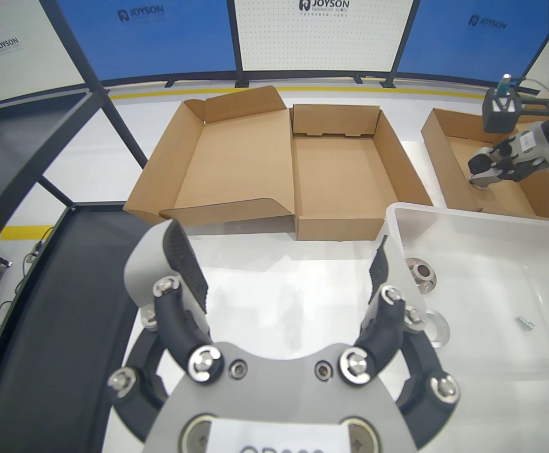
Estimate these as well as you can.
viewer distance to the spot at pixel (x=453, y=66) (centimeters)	146
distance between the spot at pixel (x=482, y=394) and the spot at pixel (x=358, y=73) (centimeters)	213
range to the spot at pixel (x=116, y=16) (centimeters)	137
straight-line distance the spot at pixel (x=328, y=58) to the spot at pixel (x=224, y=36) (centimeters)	85
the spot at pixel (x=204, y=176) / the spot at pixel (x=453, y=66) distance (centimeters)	223
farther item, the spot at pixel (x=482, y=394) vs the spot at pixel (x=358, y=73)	spot at pixel (x=358, y=73)
